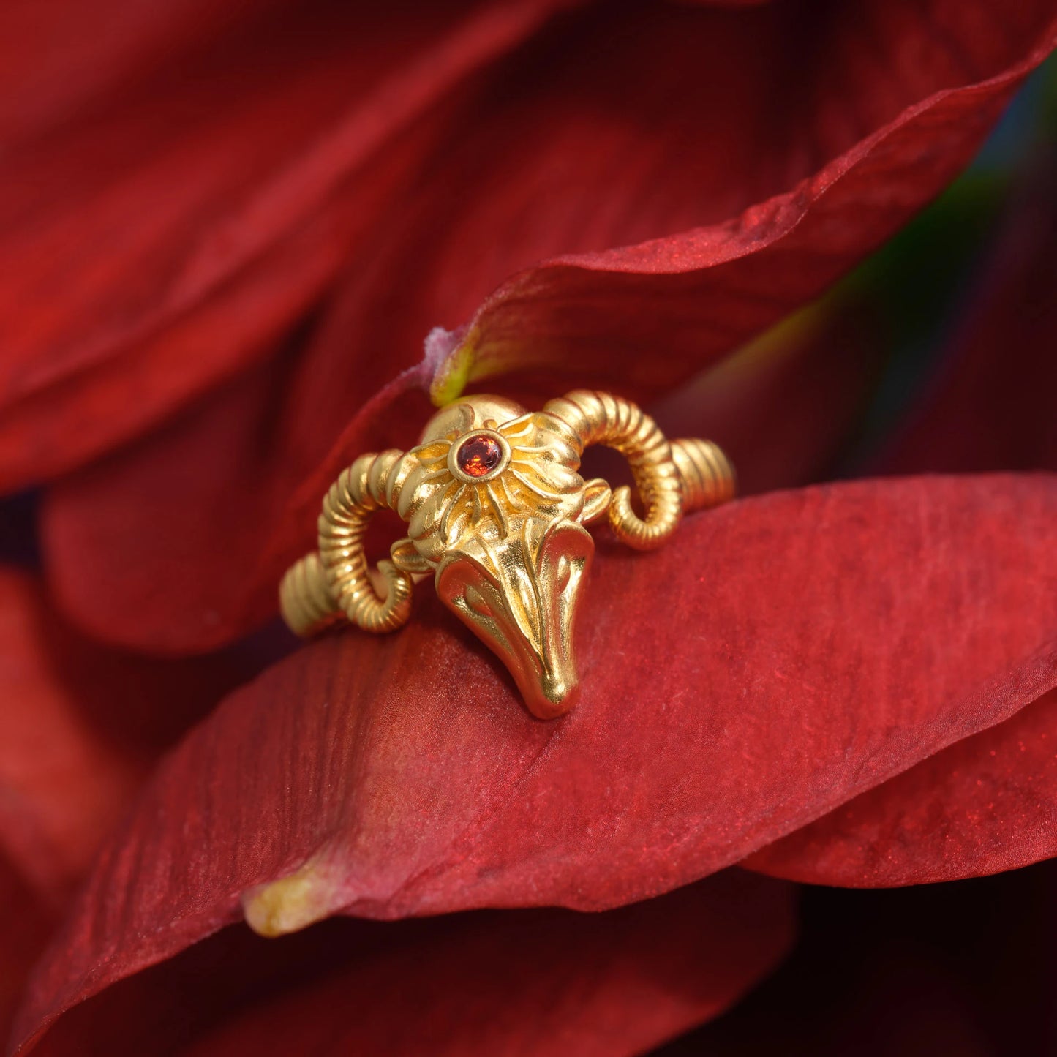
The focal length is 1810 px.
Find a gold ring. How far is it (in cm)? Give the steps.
Position in the image: (501, 527)
Endpoints: (279, 597), (723, 455)
Size in the image = sqrt((723 - 279)^2 + (597 - 455)^2) = 466 px
True size ≈ 2.1 cm
Distance from the camera = focal length * true size / size in the image = 1810 * 2.1 / 466 = 8.2 cm
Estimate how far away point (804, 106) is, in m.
0.098
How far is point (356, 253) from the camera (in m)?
0.106
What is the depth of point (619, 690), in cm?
7.8
